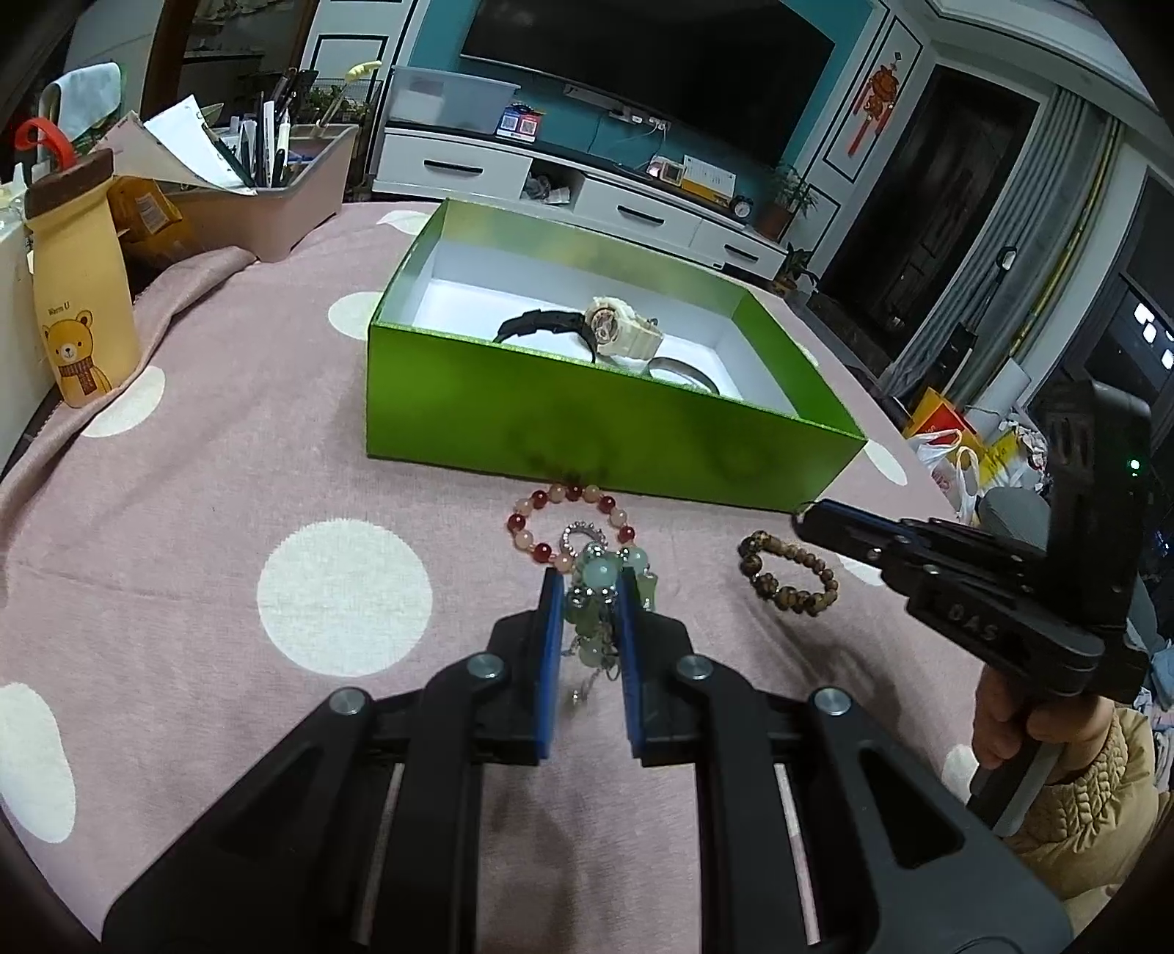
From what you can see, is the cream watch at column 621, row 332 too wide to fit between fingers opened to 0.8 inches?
yes

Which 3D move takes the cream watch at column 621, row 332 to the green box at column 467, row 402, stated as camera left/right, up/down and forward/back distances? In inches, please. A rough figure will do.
left by 3 inches, down by 3 inches, back by 5 inches

